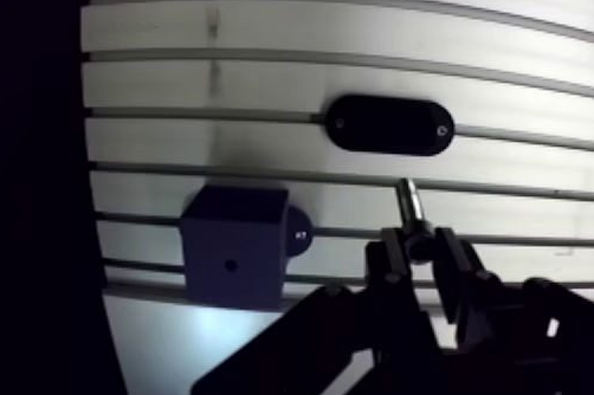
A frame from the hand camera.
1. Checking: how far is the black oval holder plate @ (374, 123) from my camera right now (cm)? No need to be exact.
36 cm
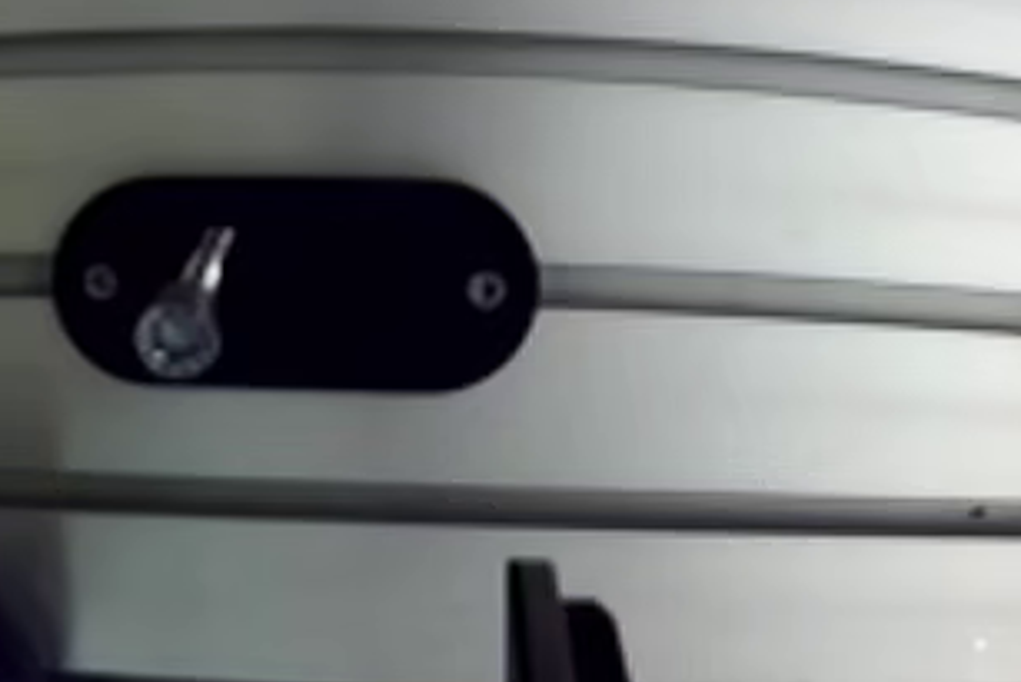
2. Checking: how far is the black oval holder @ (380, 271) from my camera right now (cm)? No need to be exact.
27 cm
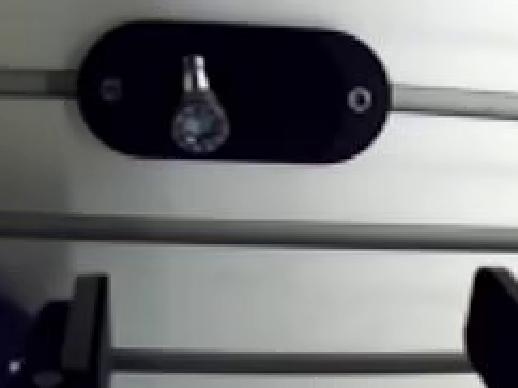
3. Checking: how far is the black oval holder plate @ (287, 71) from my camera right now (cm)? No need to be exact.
27 cm
